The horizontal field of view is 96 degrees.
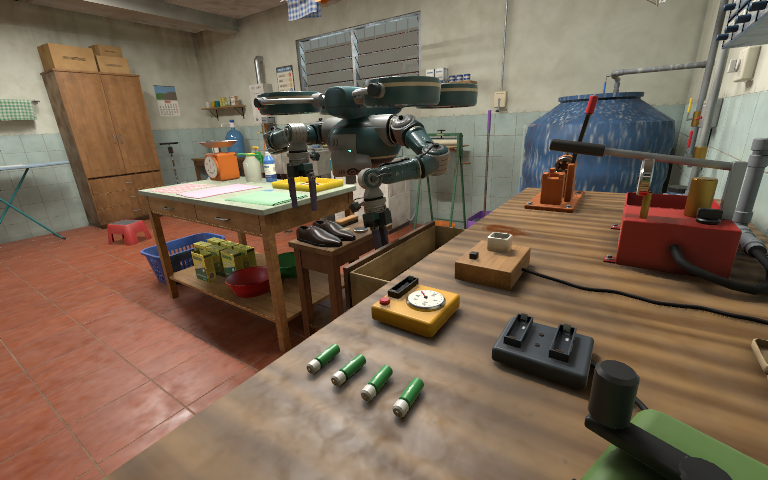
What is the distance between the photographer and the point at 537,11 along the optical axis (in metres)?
2.92

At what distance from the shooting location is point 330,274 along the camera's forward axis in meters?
1.66

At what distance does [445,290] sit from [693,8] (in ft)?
10.52

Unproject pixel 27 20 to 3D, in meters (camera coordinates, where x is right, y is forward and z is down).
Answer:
(-4.080, 4.004, -2.512)

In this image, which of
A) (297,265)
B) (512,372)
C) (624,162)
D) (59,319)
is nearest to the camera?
(512,372)

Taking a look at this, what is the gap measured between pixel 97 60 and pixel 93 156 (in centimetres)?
117.5

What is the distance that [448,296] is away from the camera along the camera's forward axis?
52.9 centimetres

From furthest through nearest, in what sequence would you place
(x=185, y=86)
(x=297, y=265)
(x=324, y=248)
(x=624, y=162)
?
(x=185, y=86), (x=624, y=162), (x=297, y=265), (x=324, y=248)

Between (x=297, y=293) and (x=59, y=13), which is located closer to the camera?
(x=297, y=293)

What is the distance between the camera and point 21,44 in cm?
399.3

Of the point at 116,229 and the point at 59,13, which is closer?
the point at 116,229

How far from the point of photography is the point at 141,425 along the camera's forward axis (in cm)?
146.2

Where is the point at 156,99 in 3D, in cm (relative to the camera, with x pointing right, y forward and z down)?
(-337.5, 519.1, -208.4)

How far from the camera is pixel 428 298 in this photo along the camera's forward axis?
20.14 inches

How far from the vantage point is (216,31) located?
486.4 cm

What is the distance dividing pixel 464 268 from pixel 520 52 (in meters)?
3.17

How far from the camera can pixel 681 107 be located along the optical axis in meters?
2.59

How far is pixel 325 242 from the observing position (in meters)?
1.62

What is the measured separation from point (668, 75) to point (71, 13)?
6378 millimetres

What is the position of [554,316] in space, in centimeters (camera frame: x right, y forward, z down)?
(24.8, 50.8, 11.1)

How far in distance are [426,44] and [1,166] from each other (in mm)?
4731

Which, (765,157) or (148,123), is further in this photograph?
(148,123)

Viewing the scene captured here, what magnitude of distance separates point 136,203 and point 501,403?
18.563 feet
